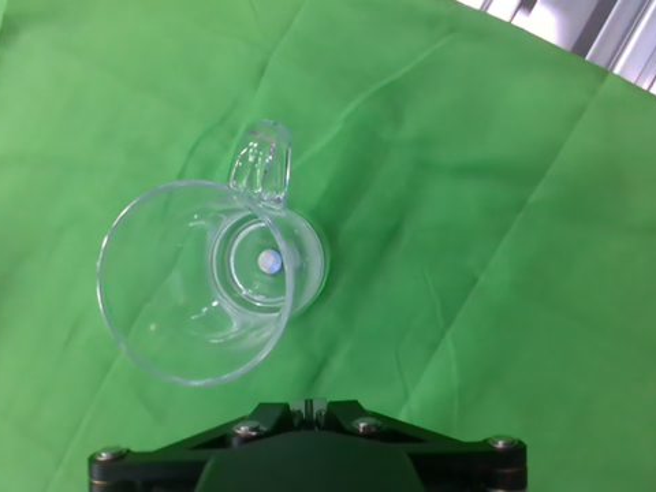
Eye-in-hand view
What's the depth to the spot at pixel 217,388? 40.8 centimetres
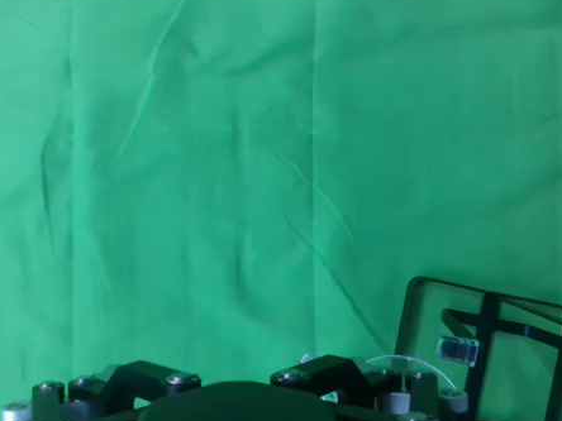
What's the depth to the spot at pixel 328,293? 43.3 centimetres
